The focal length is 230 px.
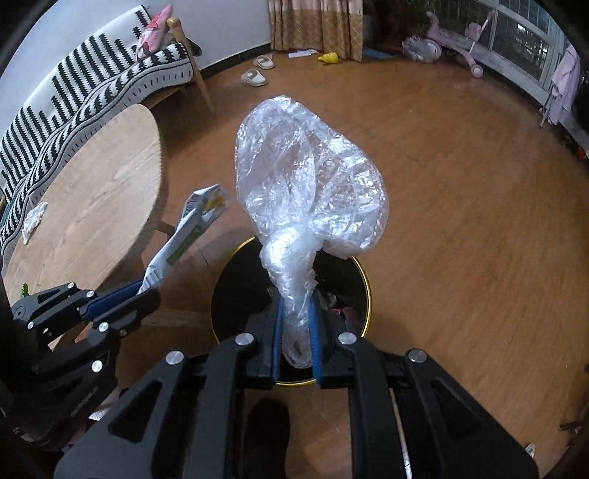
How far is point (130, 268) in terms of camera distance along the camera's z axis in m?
0.177

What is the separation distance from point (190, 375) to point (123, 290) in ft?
0.368

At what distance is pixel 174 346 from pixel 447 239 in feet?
2.919

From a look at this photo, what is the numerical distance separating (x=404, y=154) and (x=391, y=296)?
55.0 cm

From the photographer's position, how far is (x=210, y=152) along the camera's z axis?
89.4 cm

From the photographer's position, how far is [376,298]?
21.59 inches

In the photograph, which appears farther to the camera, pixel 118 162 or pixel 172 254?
pixel 118 162

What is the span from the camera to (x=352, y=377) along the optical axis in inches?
2.53

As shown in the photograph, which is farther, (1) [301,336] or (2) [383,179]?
(2) [383,179]

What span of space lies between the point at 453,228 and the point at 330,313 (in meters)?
0.707

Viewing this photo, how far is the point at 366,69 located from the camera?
1157 mm

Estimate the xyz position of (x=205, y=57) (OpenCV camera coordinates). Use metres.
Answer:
(-0.744, -1.520, 1.287)

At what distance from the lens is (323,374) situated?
6.5 centimetres

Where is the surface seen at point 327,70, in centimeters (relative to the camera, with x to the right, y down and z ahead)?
(21.1, -112.9, 117.4)

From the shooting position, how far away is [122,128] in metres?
0.313

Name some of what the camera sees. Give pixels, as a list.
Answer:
- crumpled clear plastic bag [309, 184]
- white crumpled tissue [33, 219]

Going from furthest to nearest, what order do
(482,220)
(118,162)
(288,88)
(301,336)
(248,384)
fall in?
1. (288,88)
2. (482,220)
3. (118,162)
4. (301,336)
5. (248,384)

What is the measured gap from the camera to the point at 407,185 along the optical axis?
691 millimetres
